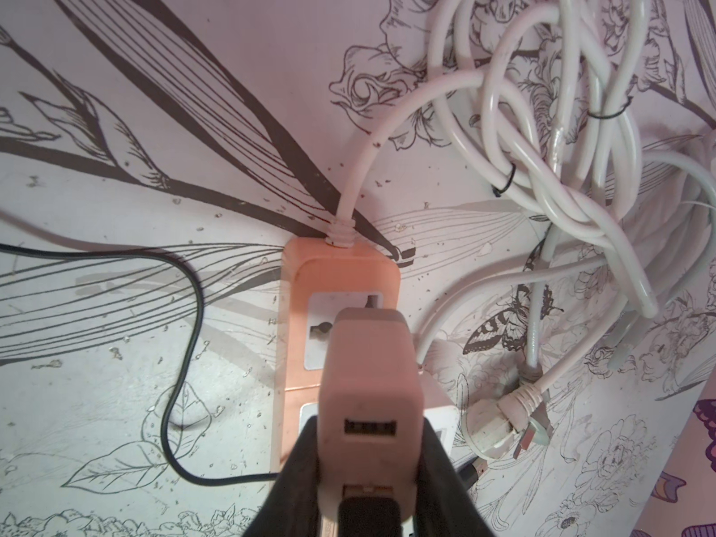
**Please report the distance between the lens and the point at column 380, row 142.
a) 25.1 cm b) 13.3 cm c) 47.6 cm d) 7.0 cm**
b) 13.3 cm

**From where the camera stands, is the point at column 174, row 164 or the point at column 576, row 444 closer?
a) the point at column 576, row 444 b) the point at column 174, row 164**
b) the point at column 174, row 164

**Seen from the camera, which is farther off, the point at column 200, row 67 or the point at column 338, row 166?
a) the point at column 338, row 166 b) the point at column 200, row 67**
a) the point at column 338, row 166

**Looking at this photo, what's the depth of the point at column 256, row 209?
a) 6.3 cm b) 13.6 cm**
b) 13.6 cm

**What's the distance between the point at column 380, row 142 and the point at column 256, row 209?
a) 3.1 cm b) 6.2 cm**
b) 6.2 cm

